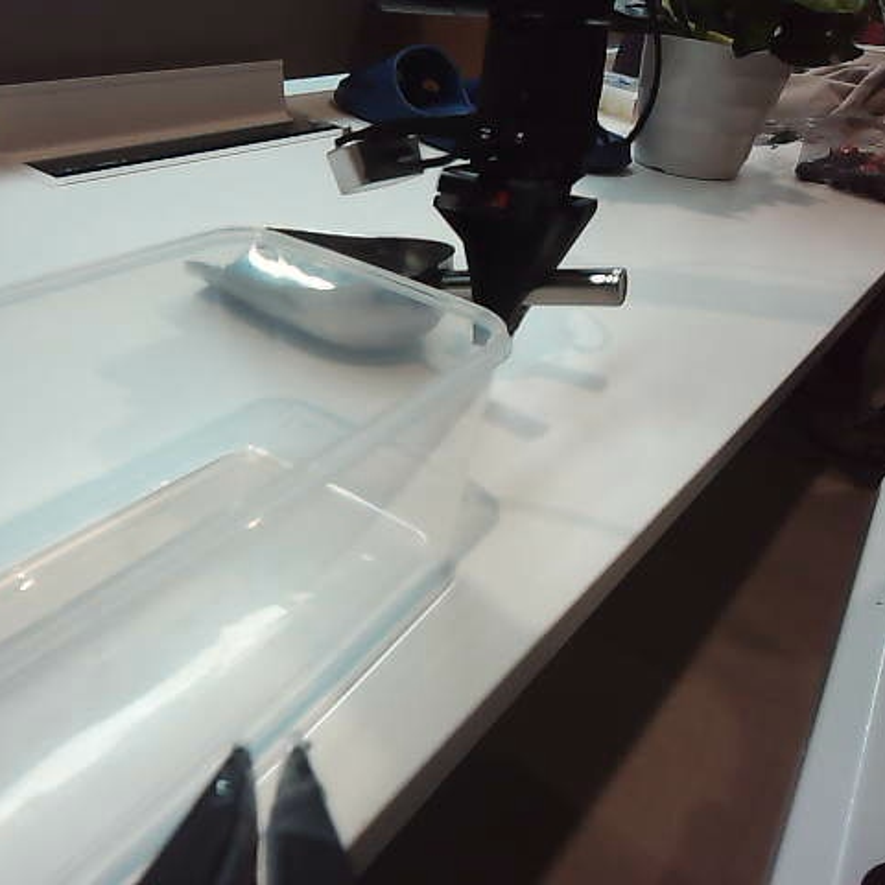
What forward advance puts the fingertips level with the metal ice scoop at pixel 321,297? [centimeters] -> 26.5 centimeters
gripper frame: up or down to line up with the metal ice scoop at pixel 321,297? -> down
